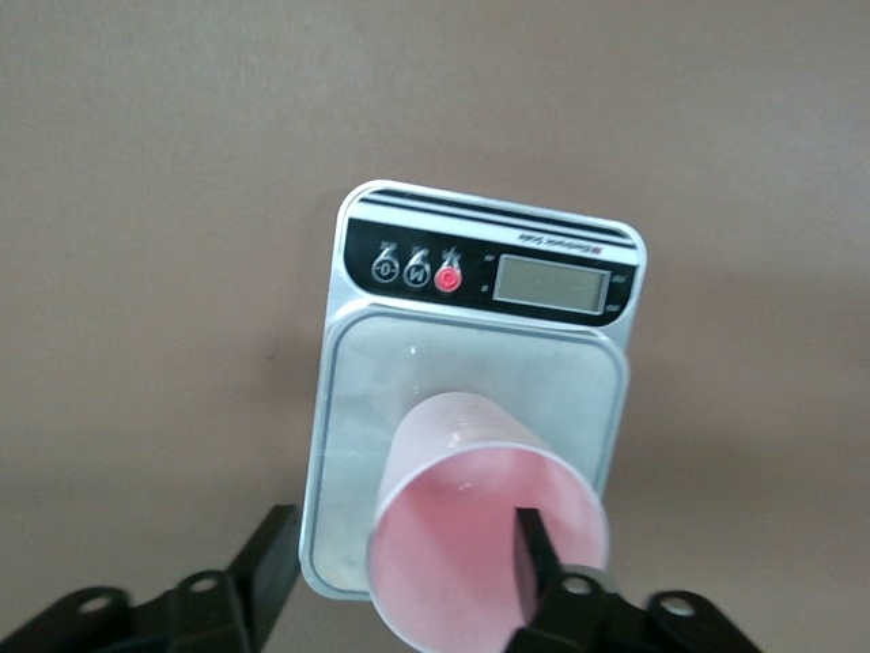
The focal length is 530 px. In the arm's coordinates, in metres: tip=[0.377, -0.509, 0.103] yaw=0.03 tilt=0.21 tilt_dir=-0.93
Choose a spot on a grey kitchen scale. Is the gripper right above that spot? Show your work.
Grey kitchen scale: pixel (469, 354)
Spot straight below the gripper: (396, 440)
Gap right in the picture ≈ 0.035 m
Gap up in the picture ≈ 0.030 m
Picture right, in the arm's axes = (cos(yaw), sin(yaw)) = (cos(0.03), sin(0.03)) = (1.000, 0.030)
Picture up, in the arm's axes = (-sin(yaw), cos(yaw)) = (-0.030, 1.000)
Move = gap right × picture right + gap up × picture up = 0.035 × (1.000, 0.030) + 0.030 × (-0.030, 1.000) = (0.034, 0.031) m
New position = tip + move = (0.377, -0.509) + (0.034, 0.031) = (0.411, -0.478) m
Distance to move = √(0.034² + 0.031²) = 0.046 m
Lined up (within 0.02 m)? 0.046 ≥ 0.02, so no
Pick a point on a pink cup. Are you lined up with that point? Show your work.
Pink cup: pixel (484, 543)
Spot straight below the gripper: (396, 440)
Gap right in the picture ≈ 0.034 m
Gap up in the picture ≈ -0.040 m
Picture right, in the arm's axes = (cos(yaw), sin(yaw)) = (cos(0.03), sin(0.03)) = (1.000, 0.030)
Picture up, in the arm's axes = (-sin(yaw), cos(yaw)) = (-0.030, 1.000)
Move = gap right × picture right + gap up × picture up = 0.034 × (1.000, 0.030) + (-0.040) × (-0.030, 1.000) = (0.035, -0.039) m
New position = tip + move = (0.377, -0.509) + (0.035, -0.039) = (0.412, -0.548) m
Distance to move = √(0.035² + (-0.039)²) = 0.052 m
Lined up (within 0.02 m)? 0.052 ≥ 0.02, so no
